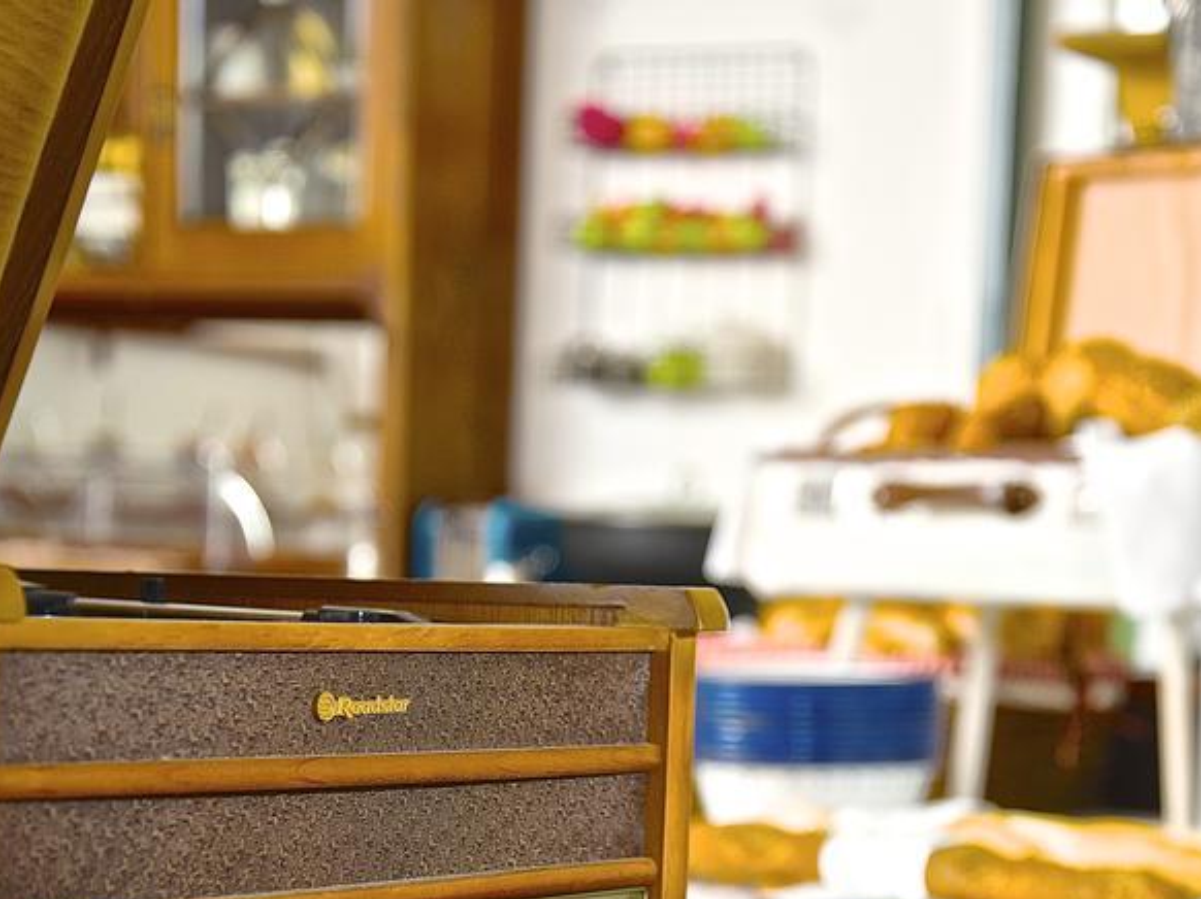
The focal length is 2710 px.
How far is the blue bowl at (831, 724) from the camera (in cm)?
210.4
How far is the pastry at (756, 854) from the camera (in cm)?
200.6
